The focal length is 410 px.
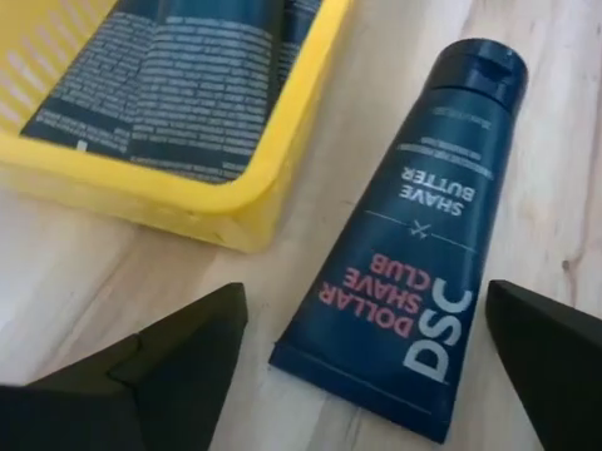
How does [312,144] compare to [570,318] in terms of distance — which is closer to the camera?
[570,318]

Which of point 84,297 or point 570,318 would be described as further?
point 84,297

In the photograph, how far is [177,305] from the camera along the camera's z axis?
0.383 feet

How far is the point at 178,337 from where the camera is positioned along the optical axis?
75 millimetres

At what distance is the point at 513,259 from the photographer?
0.389 feet

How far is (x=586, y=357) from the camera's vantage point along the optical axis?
6.8cm

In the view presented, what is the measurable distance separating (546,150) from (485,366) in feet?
0.246

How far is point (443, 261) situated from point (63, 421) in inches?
3.05

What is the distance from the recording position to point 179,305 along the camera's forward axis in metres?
0.117

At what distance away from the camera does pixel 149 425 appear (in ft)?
0.209

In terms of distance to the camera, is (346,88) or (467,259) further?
(346,88)

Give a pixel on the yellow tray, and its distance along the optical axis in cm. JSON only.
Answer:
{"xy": [250, 188], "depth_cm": 8.7}

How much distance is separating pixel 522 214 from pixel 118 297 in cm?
12.4

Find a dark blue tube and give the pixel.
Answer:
(413, 238)

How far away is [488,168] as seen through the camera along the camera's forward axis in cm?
10.1

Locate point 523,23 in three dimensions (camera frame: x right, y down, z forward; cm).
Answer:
(8.9, -8.1, 15.4)

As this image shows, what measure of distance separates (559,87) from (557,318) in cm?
10.3

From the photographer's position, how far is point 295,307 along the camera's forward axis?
11.5 cm

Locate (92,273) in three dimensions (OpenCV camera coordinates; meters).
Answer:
(-0.060, 0.014, 0.122)
